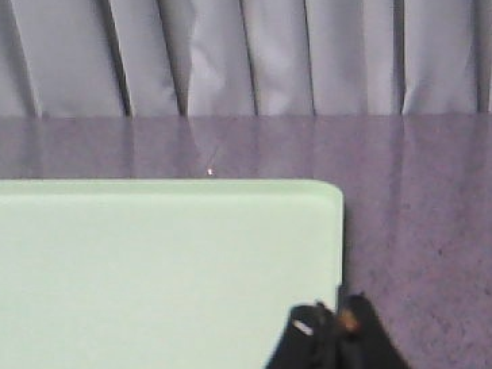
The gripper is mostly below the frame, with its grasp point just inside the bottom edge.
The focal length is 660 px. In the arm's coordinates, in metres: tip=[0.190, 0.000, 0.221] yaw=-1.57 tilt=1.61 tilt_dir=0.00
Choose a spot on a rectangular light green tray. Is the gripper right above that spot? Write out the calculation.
Rectangular light green tray: pixel (56, 300)
Spot straight below the gripper: below the image
Offset right in the image ≈ -0.160 m
Offset up in the image ≈ 0.230 m
Image right, in the arm's axes = (cos(yaw), sin(yaw)) = (cos(-1.57), sin(-1.57)) = (0.001, -1.000)
Image up, in the arm's axes = (-sin(yaw), cos(yaw)) = (1.000, 0.001)
Move = offset right × image right + offset up × image up = -0.160 × (0.001, -1.000) + 0.230 × (1.000, 0.001) = (0.230, 0.160) m
Goal = tip + move = (0.190, 0.000) + (0.230, 0.160) = (0.420, 0.160) m
Length of the move = √(0.230² + 0.160²) = 0.280 m
Lined up (within 0.02 m)? 0.280 ≥ 0.02, so no
